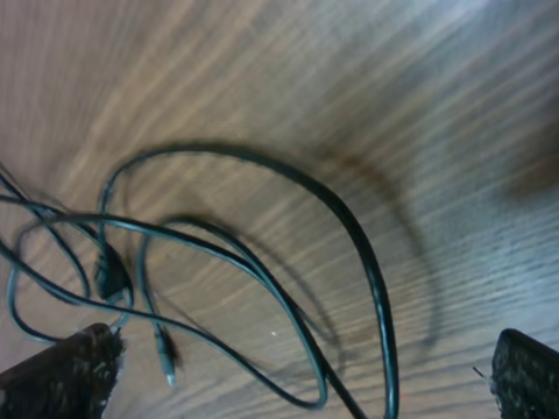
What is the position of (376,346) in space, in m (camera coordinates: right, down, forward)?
(0.045, 0.063, 0.172)

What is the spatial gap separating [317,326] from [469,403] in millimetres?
76

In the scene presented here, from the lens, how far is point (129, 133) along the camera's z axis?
0.596ft

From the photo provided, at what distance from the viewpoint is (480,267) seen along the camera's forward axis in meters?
0.12

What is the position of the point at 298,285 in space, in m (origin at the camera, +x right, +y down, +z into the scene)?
(0.009, 0.036, 0.177)

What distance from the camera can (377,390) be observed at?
189mm

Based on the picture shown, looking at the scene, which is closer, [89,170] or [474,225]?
[474,225]

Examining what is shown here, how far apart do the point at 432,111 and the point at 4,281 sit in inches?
17.87

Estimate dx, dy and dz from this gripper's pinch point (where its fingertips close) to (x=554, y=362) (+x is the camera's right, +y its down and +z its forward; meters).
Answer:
(0.046, -0.004, -0.025)

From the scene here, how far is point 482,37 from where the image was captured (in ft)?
0.30

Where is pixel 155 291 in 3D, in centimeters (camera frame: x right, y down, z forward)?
(-7.9, 5.3, 25.2)

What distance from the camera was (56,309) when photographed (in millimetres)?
370

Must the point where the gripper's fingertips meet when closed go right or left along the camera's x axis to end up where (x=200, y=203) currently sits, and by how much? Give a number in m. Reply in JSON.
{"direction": "left", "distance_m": 0.045}

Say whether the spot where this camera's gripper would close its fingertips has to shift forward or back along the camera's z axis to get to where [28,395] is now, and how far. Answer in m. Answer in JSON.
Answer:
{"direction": "back", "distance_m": 0.027}

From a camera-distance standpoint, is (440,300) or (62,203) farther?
(62,203)

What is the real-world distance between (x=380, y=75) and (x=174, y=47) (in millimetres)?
79

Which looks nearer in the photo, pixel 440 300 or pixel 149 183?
pixel 440 300

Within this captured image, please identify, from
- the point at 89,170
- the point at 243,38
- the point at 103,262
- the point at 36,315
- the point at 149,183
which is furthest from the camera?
the point at 36,315

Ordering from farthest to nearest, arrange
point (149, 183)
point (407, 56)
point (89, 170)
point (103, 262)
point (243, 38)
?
1. point (103, 262)
2. point (89, 170)
3. point (149, 183)
4. point (243, 38)
5. point (407, 56)

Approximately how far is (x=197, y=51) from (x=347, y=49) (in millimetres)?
58

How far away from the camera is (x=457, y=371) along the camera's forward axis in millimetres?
154

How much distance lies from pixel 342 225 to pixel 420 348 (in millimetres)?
66

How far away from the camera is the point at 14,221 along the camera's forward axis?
309 mm

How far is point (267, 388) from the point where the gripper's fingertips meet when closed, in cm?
17.2

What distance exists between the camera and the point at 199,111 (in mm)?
153

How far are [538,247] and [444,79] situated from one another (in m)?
0.06

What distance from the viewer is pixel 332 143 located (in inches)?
5.10
